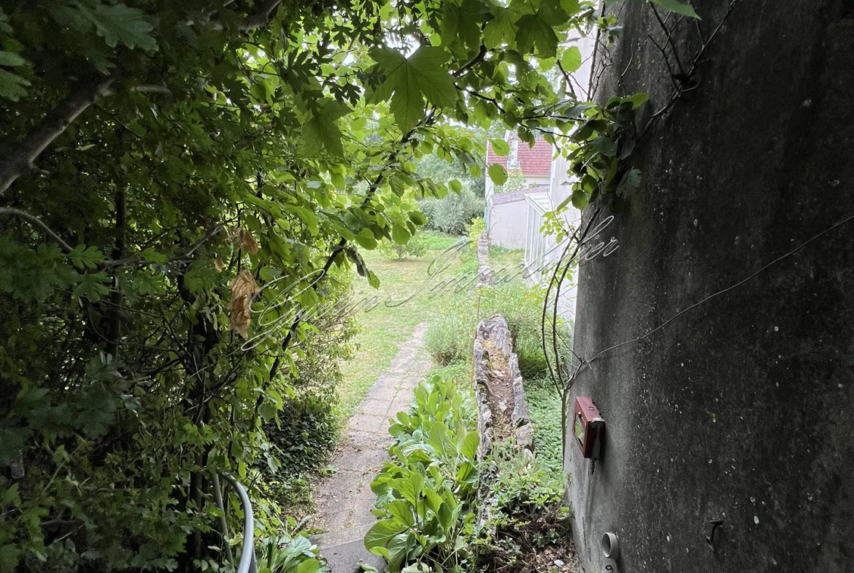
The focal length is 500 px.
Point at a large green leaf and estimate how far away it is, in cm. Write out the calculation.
Location: (413, 83)
Edge pixels: (371, 56), (456, 95)
Apparent size = √((456 − 371)² + (95 − 56)²) = 94 px
Actual size ≈ 17.5 cm
Depth = focal length × actual size ÷ apparent size = 500 × 17.5 ÷ 94 = 93.1 cm
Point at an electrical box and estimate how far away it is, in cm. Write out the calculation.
Location: (587, 428)
Edge pixels: (582, 396), (593, 458)
Apparent size = √((593 − 582)² + (458 − 396)²) = 63 px
Actual size ≈ 18.3 cm
Depth = focal length × actual size ÷ apparent size = 500 × 18.3 ÷ 63 = 145.2 cm
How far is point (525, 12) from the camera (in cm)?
103.3
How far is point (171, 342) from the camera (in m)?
1.188
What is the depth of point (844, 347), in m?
0.879
